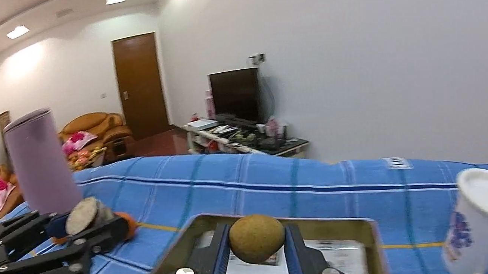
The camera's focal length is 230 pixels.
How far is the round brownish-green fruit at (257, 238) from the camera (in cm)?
11.3
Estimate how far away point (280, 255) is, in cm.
24.1
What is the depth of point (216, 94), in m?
2.168
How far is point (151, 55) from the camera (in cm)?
371.0
